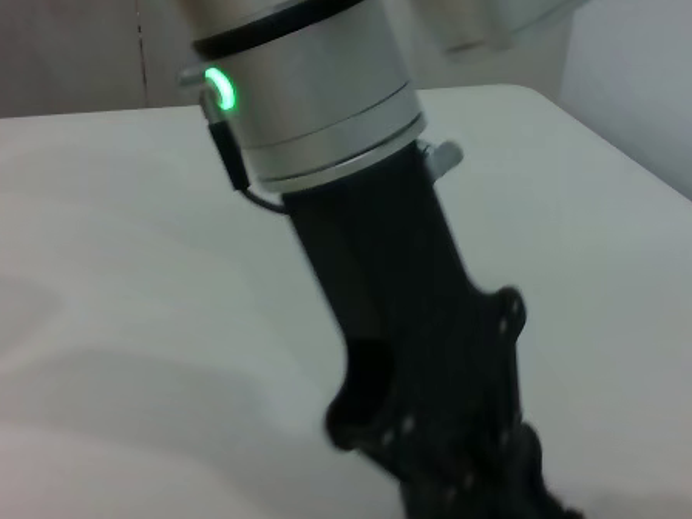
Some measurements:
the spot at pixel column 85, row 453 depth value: 0.411 m
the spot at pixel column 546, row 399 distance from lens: 0.455 m
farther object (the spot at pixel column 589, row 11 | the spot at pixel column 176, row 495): the spot at pixel column 589, row 11
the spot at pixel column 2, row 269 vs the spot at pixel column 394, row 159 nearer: the spot at pixel column 394, row 159
